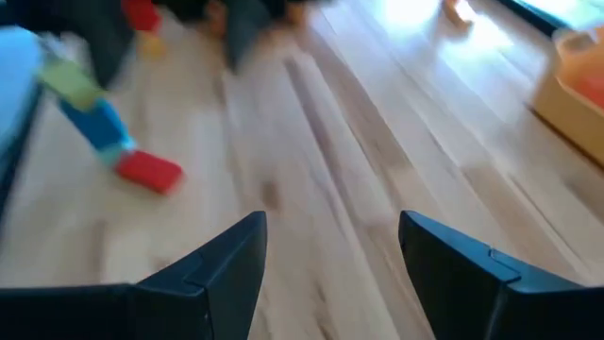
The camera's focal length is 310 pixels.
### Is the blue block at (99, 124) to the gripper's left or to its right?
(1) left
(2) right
1

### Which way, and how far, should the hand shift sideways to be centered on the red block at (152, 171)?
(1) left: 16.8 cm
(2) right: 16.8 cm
1

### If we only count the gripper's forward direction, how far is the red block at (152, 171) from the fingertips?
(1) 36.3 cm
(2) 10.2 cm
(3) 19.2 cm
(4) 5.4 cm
3

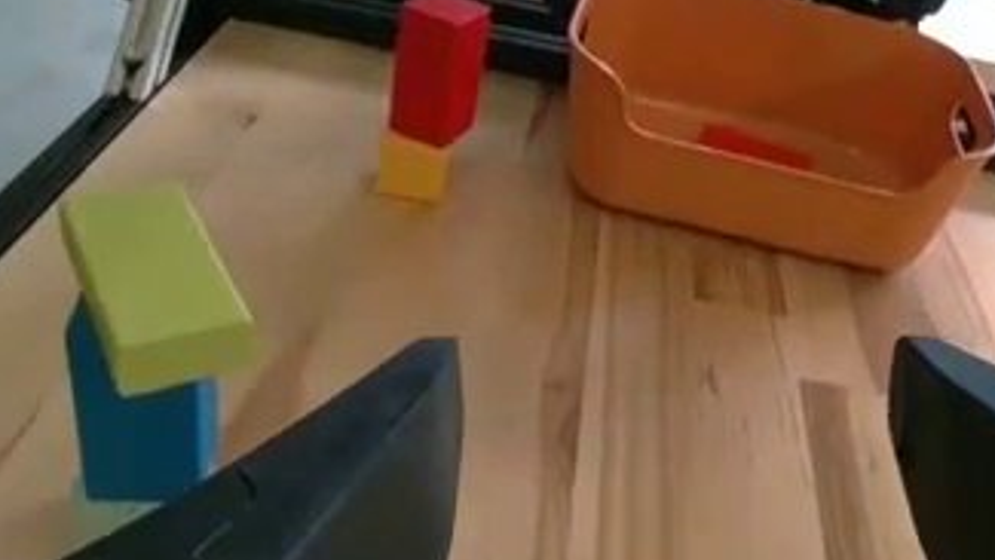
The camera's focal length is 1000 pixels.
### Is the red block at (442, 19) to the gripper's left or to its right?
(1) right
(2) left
2

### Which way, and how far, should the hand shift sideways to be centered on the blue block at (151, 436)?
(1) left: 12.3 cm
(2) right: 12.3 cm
1

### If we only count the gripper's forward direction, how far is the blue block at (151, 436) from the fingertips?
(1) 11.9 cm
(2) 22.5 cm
1

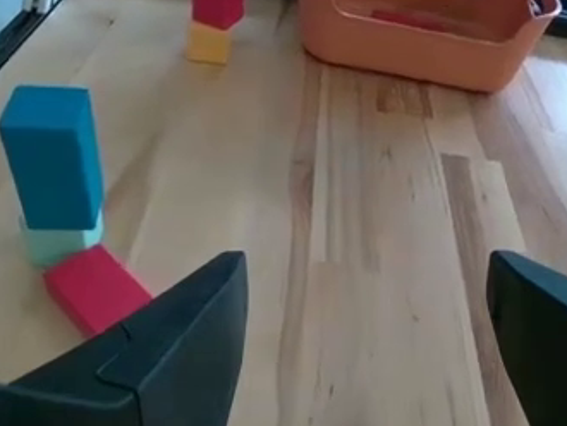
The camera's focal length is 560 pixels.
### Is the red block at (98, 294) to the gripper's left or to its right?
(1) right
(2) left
2

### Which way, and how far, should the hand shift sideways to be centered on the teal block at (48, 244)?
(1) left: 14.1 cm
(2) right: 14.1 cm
1

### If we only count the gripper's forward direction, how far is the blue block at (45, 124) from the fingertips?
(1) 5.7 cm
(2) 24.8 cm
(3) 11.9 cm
3

